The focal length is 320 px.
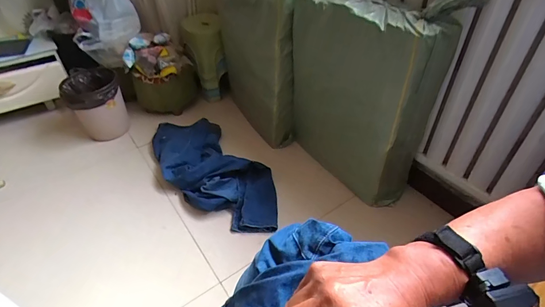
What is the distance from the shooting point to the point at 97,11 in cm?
162.2

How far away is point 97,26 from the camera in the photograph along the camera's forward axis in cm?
166.8

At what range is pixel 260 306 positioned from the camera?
1.288 ft

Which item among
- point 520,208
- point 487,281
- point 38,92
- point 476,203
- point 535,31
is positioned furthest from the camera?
point 38,92

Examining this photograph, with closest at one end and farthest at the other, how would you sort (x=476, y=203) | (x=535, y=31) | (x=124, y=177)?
(x=535, y=31)
(x=476, y=203)
(x=124, y=177)

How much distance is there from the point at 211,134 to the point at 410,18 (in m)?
0.986

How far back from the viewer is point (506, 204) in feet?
1.179

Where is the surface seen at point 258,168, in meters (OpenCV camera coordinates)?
(-0.057, 0.062, 1.354)

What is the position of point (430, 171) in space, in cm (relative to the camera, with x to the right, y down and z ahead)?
(58.1, 6.4, 118.2)

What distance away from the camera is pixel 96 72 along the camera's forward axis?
164.5 cm

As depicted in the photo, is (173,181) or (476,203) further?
(173,181)

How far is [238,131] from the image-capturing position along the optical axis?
6.083 feet

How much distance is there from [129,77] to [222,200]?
90.8 cm

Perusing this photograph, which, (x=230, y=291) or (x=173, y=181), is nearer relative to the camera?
(x=230, y=291)

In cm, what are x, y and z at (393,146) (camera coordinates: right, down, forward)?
(38.3, -2.3, 101.8)

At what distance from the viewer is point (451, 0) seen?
793 millimetres

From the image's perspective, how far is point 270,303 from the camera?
15.34 inches

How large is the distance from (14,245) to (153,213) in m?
0.517

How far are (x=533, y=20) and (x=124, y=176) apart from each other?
1528 mm

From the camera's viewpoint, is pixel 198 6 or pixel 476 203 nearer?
pixel 476 203

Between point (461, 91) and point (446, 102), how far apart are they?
0.049m

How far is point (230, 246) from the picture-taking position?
1.126 metres
